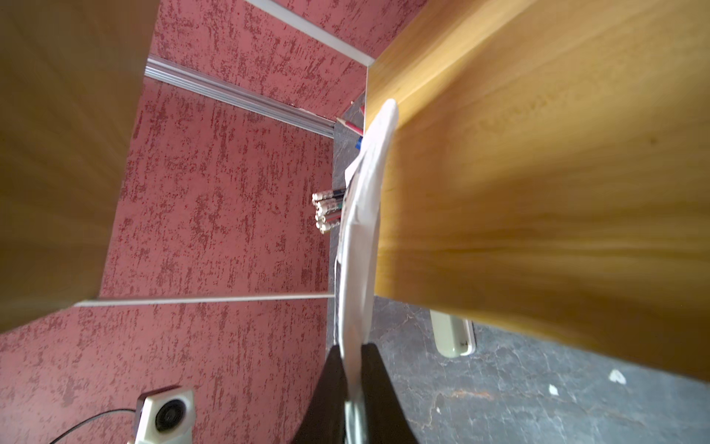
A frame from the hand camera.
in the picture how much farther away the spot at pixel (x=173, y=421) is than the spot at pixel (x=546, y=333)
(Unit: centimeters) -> About 11.0 centimeters
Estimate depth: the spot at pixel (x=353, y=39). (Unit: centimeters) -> About 50.1 centimeters
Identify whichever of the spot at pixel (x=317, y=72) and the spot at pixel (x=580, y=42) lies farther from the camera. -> The spot at pixel (x=317, y=72)
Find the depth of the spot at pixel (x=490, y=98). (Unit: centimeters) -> About 12.6 centimeters
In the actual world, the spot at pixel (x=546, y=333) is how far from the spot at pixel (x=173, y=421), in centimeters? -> About 27.3 centimeters
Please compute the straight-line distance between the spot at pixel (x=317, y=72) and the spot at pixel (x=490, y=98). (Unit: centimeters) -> About 54.9 centimeters
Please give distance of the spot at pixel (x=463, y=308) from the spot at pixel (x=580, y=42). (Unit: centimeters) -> About 11.5 centimeters
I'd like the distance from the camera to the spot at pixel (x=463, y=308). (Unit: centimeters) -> About 12.6 centimeters
